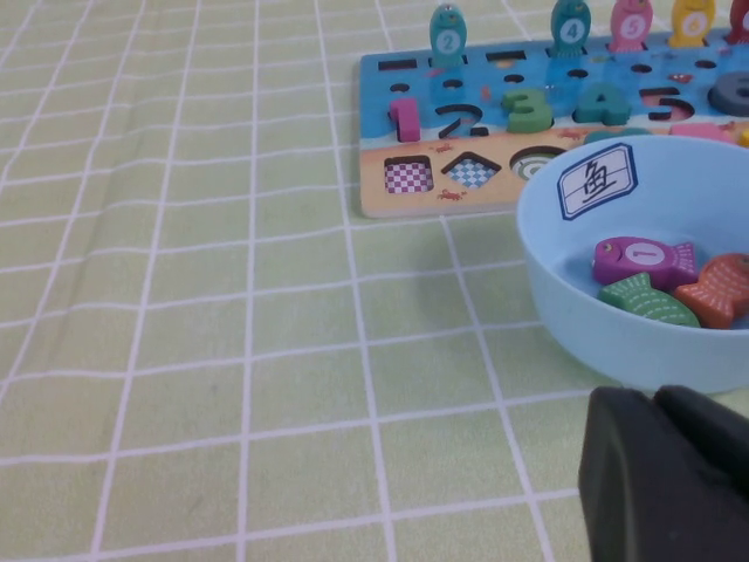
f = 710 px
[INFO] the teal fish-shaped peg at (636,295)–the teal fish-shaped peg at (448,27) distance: 24 centimetres
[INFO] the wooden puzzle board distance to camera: 38 centimetres
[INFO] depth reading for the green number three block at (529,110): 40 centimetres
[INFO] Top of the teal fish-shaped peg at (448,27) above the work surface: 4 centimetres
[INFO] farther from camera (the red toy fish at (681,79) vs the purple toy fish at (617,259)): the red toy fish
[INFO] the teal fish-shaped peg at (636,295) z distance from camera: 28 centimetres
